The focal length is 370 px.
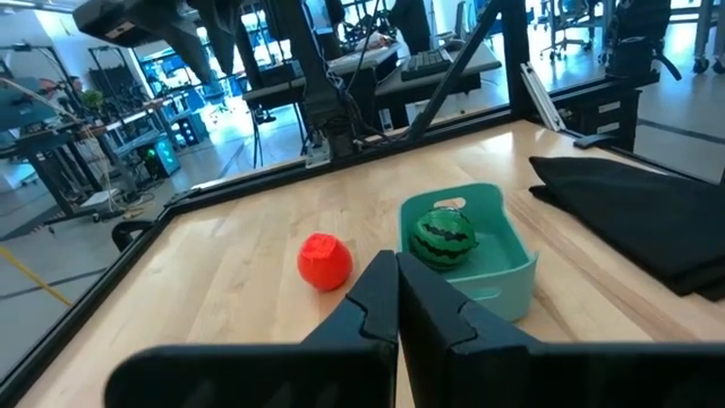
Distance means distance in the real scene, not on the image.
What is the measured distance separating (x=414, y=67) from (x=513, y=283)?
0.98 meters

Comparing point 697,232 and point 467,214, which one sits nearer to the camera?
point 697,232

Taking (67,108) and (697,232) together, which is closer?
(697,232)

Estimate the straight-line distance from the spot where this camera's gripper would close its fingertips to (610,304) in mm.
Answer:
250

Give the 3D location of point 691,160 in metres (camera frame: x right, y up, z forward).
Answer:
(1.862, 0.269, 2.070)

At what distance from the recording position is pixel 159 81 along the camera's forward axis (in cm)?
439.1

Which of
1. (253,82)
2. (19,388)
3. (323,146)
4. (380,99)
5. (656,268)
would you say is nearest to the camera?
(656,268)

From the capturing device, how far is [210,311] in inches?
15.98

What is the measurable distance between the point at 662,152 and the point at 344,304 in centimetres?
285.1

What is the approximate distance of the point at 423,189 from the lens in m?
0.55

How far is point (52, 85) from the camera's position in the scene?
3713mm

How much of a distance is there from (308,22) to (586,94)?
559 millimetres

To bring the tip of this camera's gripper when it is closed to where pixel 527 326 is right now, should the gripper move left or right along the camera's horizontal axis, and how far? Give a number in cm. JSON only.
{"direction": "right", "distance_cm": 11.4}

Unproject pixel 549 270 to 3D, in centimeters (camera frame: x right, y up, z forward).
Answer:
(16.6, -5.7, 32.8)

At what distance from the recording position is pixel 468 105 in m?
0.93

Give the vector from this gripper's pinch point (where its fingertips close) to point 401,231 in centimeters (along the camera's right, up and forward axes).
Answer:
(2.5, -0.4, 24.7)

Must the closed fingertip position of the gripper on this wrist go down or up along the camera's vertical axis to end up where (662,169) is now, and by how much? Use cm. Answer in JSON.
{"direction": "up", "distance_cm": 6.5}

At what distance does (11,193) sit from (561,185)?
229.87 inches

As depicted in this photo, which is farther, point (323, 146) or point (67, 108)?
point (67, 108)

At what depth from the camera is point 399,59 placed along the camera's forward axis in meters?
1.30

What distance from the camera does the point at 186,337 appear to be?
0.38 m

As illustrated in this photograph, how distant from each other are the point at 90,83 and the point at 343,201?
4780 millimetres

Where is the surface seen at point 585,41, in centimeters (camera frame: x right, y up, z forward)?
(246.4, 186.3, 407.1)

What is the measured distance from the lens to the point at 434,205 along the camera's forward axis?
0.41m

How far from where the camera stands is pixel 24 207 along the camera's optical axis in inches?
171.15

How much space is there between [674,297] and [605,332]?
64 mm

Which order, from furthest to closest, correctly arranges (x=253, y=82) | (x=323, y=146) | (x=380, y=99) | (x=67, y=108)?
1. (x=67, y=108)
2. (x=253, y=82)
3. (x=380, y=99)
4. (x=323, y=146)
